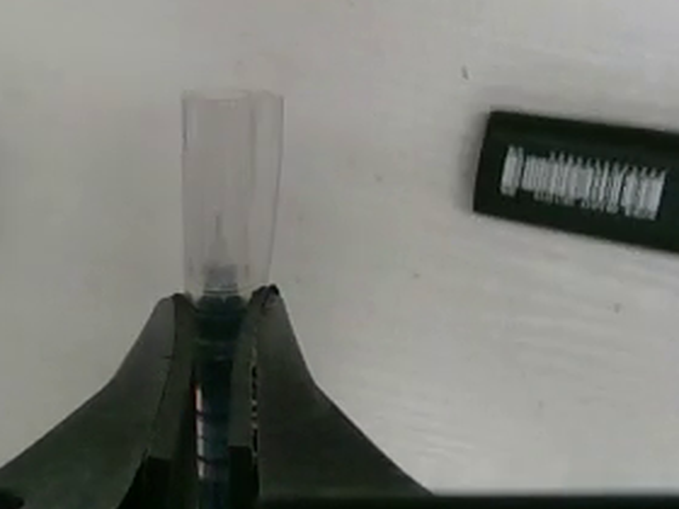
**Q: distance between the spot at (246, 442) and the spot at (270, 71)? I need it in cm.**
14.6 centimetres.

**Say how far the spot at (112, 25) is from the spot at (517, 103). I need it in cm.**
9.7 centimetres.

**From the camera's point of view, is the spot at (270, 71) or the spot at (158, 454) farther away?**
The spot at (270, 71).

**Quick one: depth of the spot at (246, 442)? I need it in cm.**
8.9 centimetres.

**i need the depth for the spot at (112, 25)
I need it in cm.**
22.4 centimetres.

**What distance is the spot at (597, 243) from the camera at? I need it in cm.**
22.3 centimetres.

